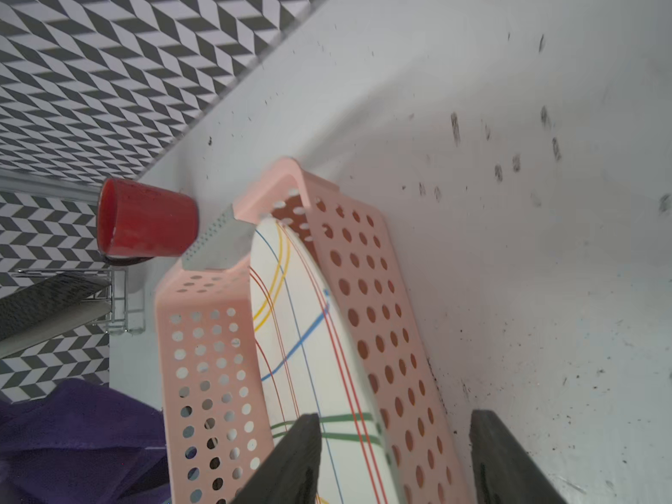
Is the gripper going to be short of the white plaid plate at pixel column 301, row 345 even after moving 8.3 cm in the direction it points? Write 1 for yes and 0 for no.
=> 0
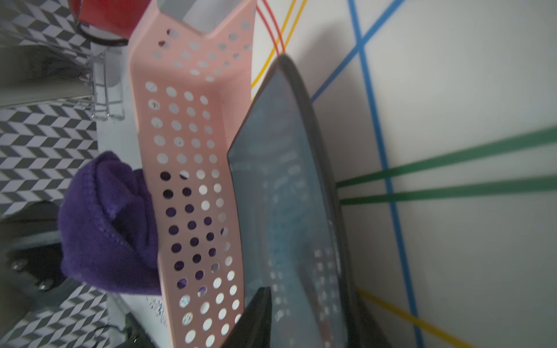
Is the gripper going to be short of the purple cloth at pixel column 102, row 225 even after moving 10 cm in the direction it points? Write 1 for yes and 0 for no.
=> 0
